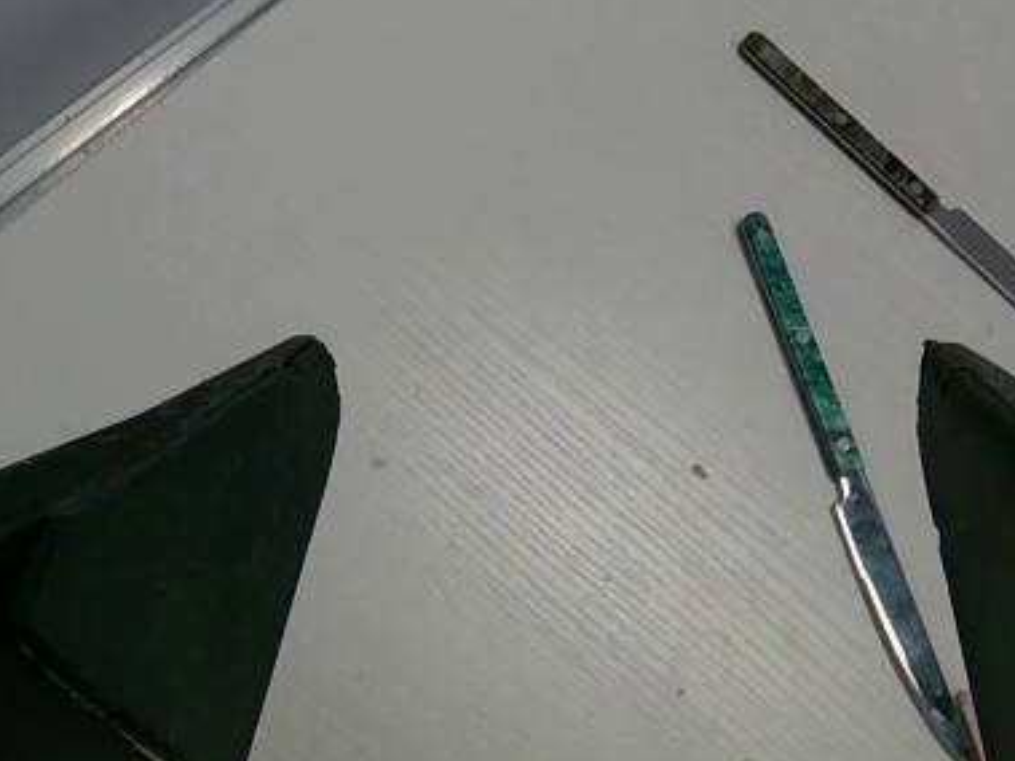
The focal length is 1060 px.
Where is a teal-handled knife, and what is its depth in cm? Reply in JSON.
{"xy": [855, 510], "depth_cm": 41.8}
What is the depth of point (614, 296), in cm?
42.6
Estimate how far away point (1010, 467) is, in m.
0.107
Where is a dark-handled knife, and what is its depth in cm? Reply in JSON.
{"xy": [981, 250], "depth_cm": 48.2}
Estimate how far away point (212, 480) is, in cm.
11.0
